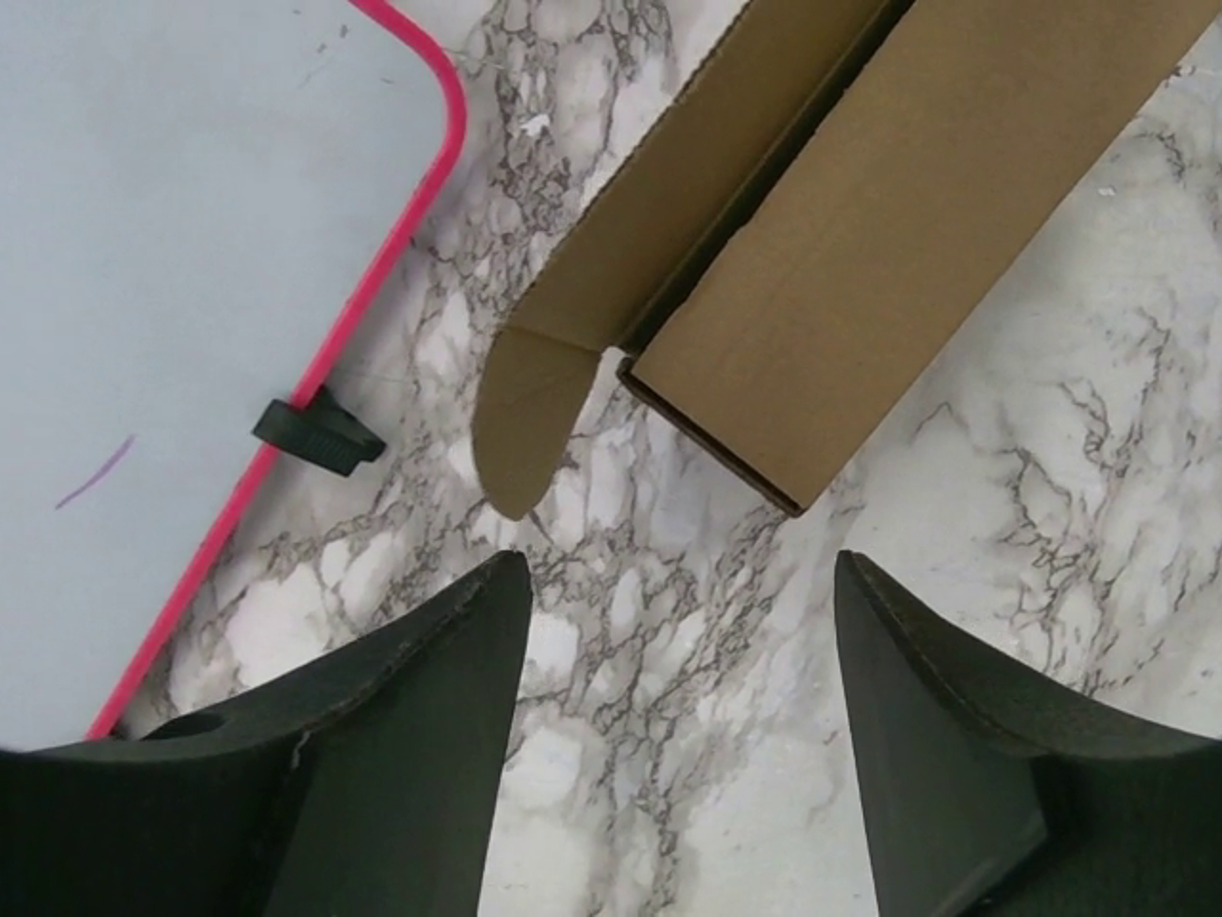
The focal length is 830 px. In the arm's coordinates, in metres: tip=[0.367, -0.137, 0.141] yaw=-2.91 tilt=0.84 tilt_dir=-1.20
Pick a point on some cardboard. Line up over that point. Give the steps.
Cardboard: pixel (877, 138)
Spot straight below the gripper: (751, 508)
Error right in the image: about 0.035 m
Error up in the image: about 0.083 m
Image right, in the arm's axes = (cos(yaw), sin(yaw)) = (cos(-2.91), sin(-2.91)) = (-0.973, -0.230)
Image up, in the arm's axes = (-sin(yaw), cos(yaw)) = (0.230, -0.973)
Move = error right * image right + error up * image up = 0.035 * (-0.973, -0.230) + 0.083 * (0.230, -0.973) = (-0.015, -0.089) m
New position = tip + move = (0.367, -0.137) + (-0.015, -0.089) = (0.352, -0.226) m
Length of the move = sqrt((-0.015)^2 + (-0.089)^2) = 0.090 m
Lined up before moving (within 0.02 m)? 0.090 >= 0.02, so no
